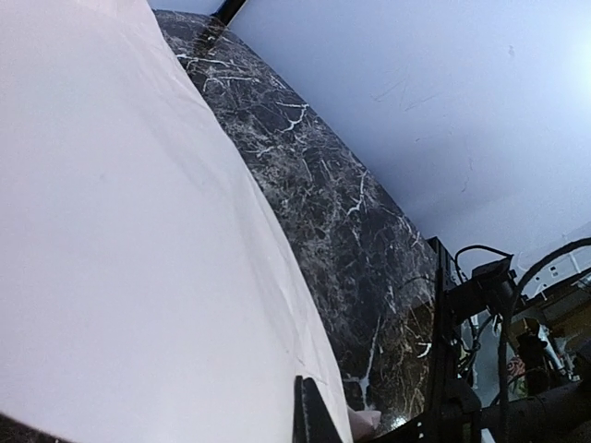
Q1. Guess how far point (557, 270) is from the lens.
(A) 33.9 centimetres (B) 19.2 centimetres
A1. (A) 33.9 centimetres

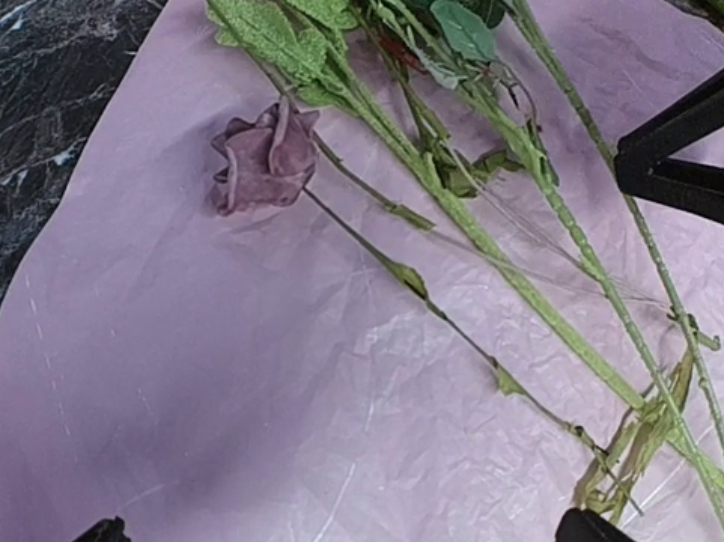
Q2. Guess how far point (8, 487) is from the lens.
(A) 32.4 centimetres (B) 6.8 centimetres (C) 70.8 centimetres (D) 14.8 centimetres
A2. (D) 14.8 centimetres

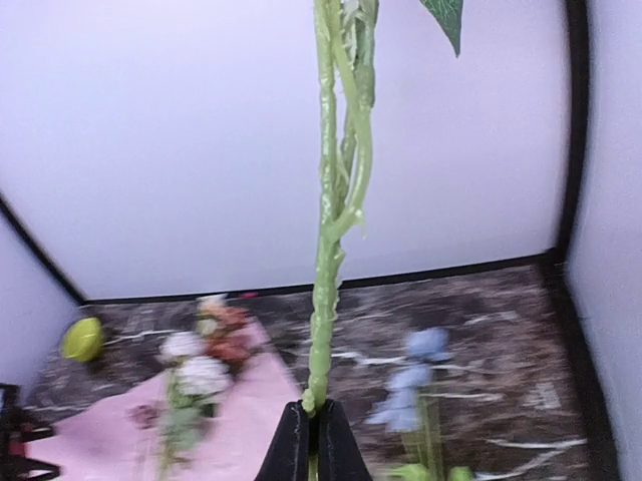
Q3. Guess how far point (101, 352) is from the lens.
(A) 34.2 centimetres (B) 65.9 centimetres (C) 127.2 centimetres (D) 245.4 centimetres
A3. (B) 65.9 centimetres

